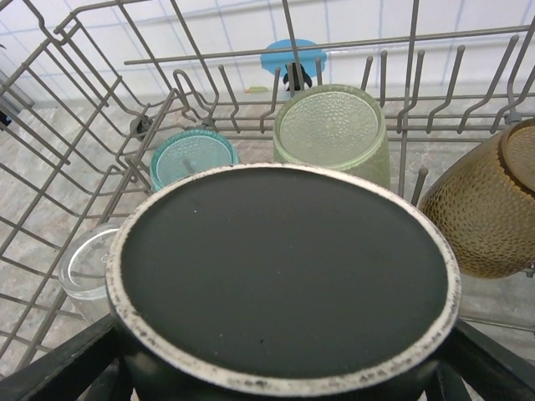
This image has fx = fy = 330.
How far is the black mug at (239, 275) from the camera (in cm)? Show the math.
Real span ≈ 7.2 cm
Endpoints: (108, 260), (459, 302)
Span in the image = √((459 - 108)² + (302 - 260)²) = 354 px
Depth = focal length × real span / span in the image = 330 × 7.2 / 354 = 6.7 cm
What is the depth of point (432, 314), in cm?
6.2
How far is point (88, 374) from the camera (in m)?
0.069
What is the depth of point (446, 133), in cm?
33.5
